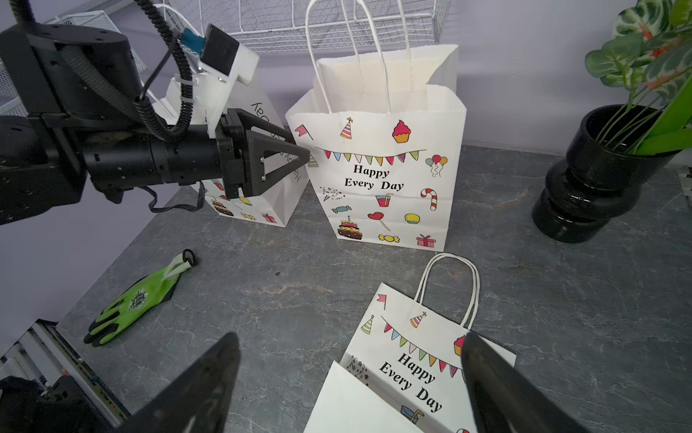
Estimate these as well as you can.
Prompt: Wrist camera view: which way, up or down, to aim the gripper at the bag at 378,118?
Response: Camera frame says up.

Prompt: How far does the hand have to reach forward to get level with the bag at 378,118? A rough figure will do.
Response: Something like 20 centimeters.

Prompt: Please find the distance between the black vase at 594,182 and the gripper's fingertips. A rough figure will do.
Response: 39 centimeters in a straight line.

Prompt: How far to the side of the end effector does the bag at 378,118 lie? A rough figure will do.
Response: 3 centimeters to the right, more or less.

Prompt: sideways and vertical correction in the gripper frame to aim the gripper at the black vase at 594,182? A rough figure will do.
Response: It's 32 centimeters to the right and 2 centimeters down in the gripper's frame.

